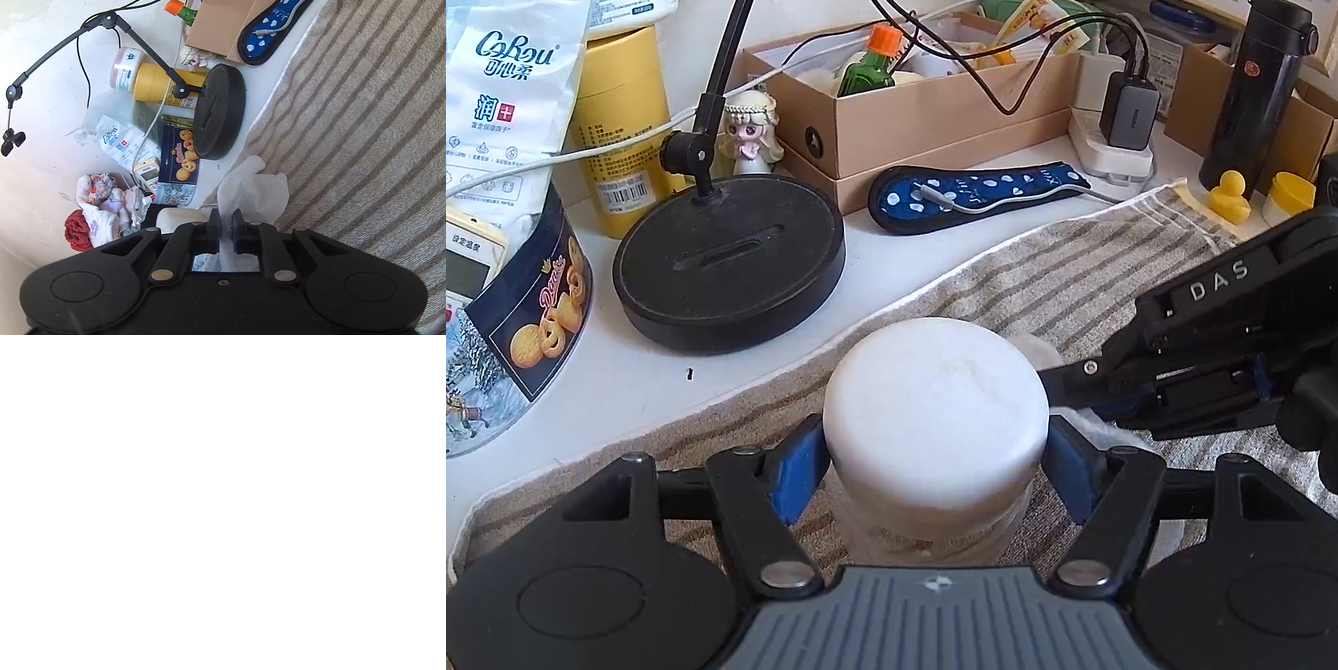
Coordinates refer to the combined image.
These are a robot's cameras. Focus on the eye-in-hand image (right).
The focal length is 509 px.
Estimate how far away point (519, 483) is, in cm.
19.2
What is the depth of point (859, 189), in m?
0.370
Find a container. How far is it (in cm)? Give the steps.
Pixel: (935, 428)
Edge pixels: (827, 442), (1045, 442)
Size in the image = 1045 − 827 = 218 px
Actual size ≈ 5.3 cm
Distance = focal length × actual size ÷ size in the image = 509 × 5.3 ÷ 218 = 12.4 cm
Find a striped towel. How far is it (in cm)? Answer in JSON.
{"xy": [1077, 272], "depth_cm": 34.2}
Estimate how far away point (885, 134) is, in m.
0.356
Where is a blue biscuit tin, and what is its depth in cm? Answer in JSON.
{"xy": [515, 340], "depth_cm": 21.4}
